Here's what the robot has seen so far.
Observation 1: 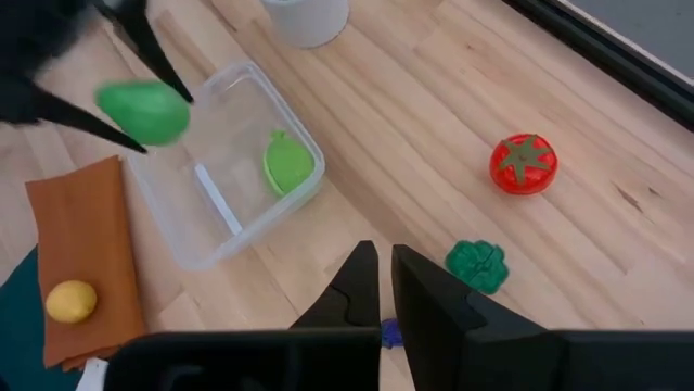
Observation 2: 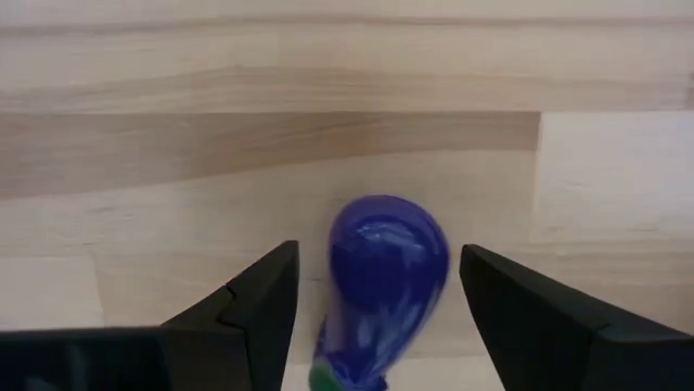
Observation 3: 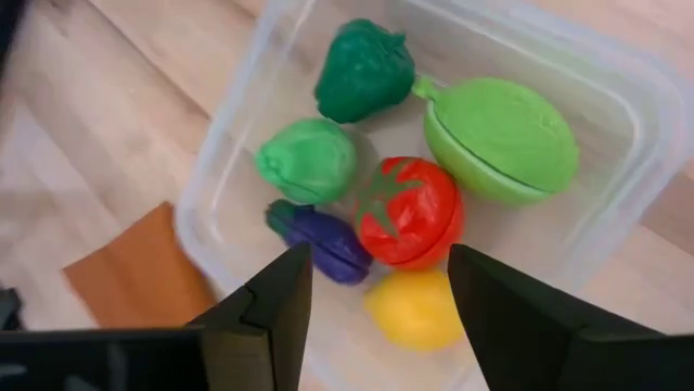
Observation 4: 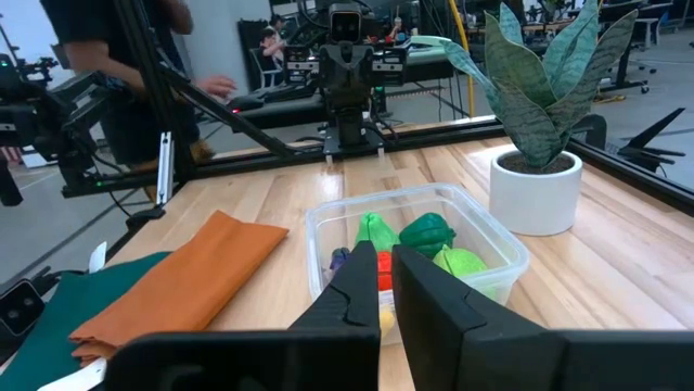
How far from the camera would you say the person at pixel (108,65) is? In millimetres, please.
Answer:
771
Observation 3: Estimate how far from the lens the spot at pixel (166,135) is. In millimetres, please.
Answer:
289
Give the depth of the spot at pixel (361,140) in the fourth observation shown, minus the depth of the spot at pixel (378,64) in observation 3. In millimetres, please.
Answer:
575
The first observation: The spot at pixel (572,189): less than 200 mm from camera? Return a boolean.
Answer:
False
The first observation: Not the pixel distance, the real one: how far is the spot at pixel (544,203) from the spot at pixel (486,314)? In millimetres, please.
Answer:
308
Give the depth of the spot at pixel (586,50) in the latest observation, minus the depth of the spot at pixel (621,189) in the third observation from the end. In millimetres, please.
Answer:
231
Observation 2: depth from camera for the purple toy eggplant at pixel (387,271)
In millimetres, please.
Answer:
97
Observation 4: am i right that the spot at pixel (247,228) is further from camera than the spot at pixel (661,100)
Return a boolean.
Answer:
False
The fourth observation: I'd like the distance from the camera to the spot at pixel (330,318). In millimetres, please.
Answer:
62
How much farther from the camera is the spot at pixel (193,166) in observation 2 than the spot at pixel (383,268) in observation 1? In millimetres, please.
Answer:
27
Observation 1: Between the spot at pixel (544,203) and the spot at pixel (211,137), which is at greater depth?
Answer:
spot at pixel (211,137)
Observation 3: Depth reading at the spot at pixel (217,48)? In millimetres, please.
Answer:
265
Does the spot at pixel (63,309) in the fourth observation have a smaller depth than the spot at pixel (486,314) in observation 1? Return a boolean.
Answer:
False
